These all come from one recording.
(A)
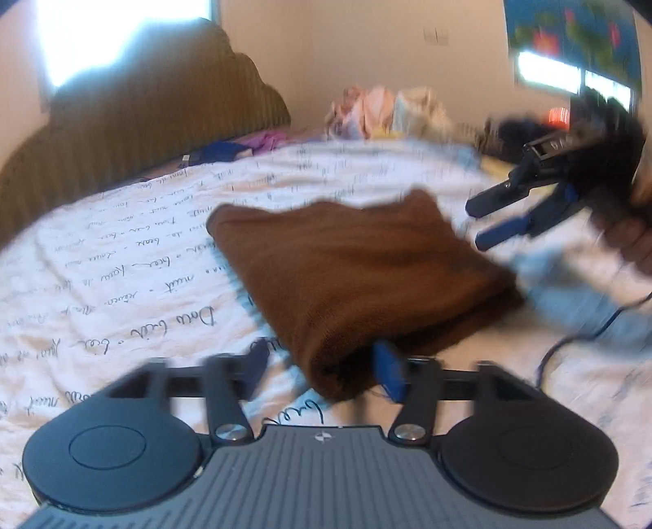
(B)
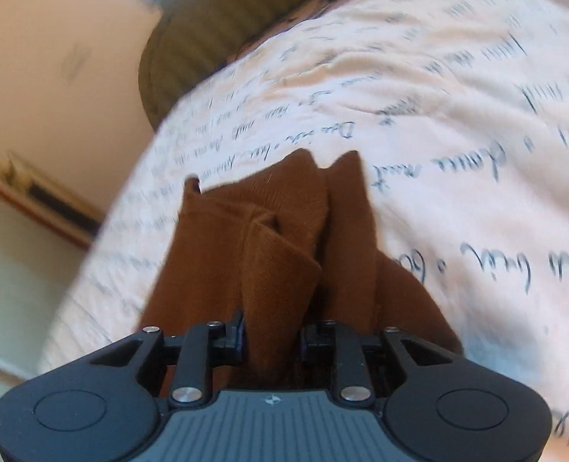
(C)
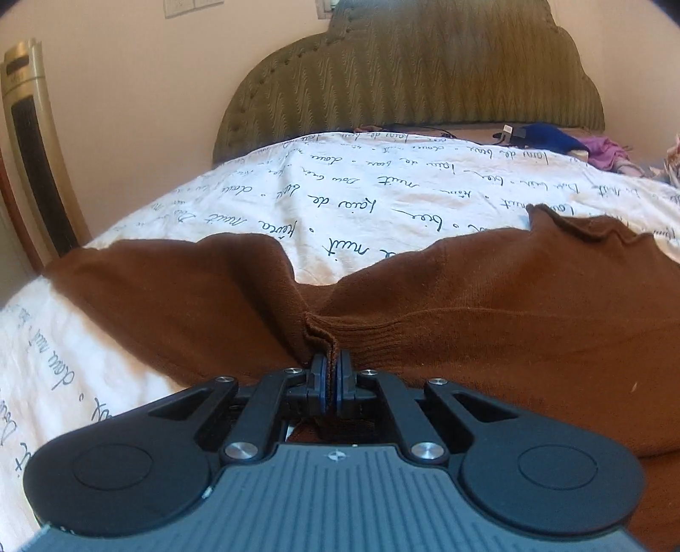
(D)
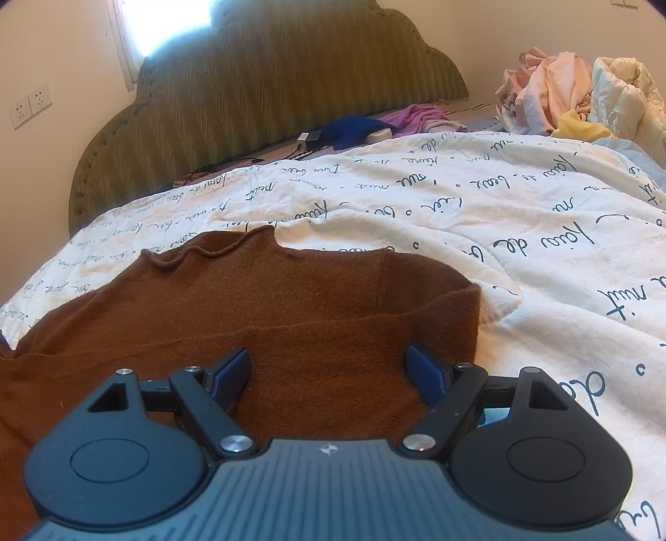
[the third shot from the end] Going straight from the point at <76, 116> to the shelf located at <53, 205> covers 38 centimetres.
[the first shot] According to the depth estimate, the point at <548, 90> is 126 centimetres from the camera.
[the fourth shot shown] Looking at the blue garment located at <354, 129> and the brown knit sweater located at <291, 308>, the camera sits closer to the brown knit sweater.
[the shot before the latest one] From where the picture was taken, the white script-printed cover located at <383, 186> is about 31 centimetres away.
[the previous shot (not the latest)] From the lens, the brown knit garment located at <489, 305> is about 16 centimetres away.
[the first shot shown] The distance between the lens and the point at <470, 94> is 155 centimetres.
